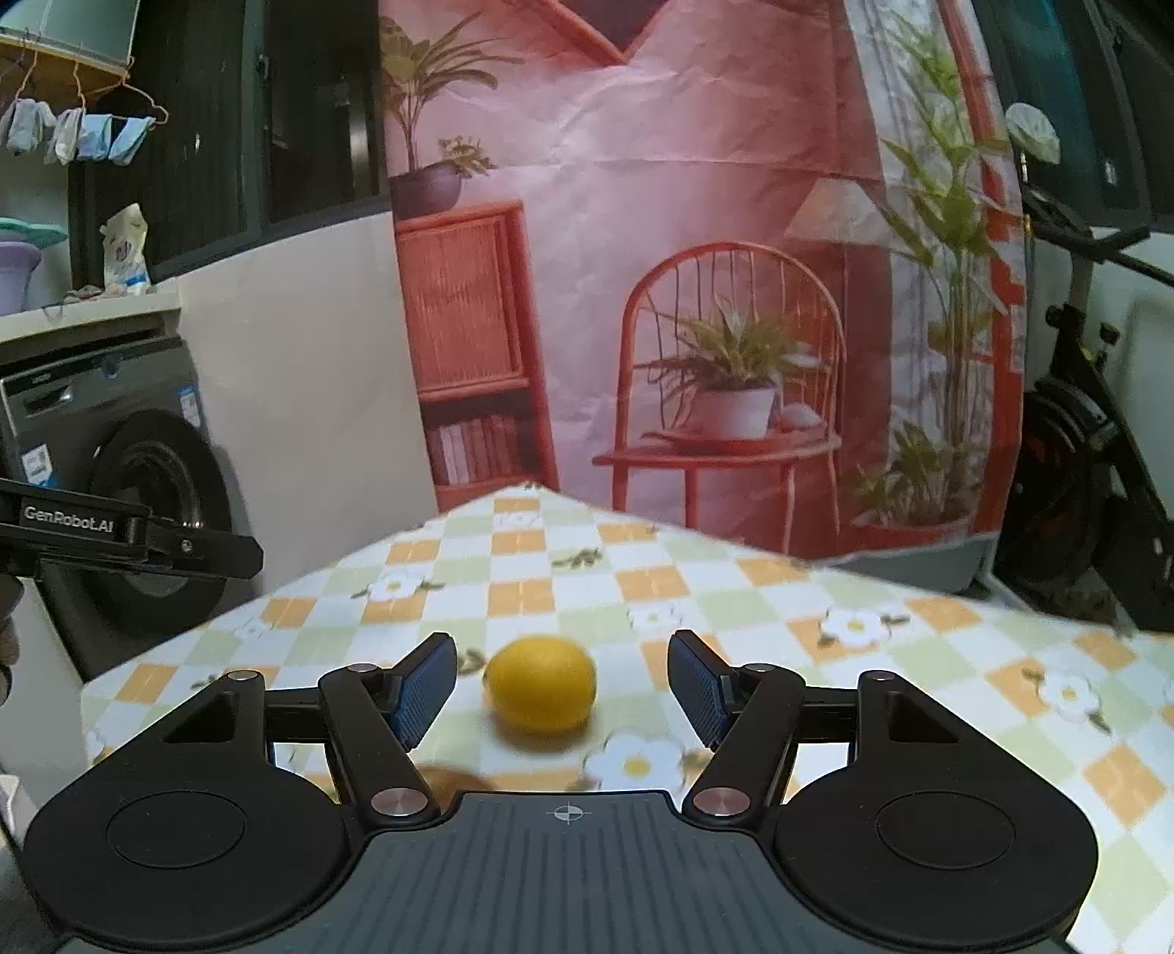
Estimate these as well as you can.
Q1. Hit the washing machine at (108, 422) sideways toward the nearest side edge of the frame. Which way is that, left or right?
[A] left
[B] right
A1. A

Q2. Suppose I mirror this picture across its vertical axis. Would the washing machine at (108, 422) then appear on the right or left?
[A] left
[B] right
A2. B

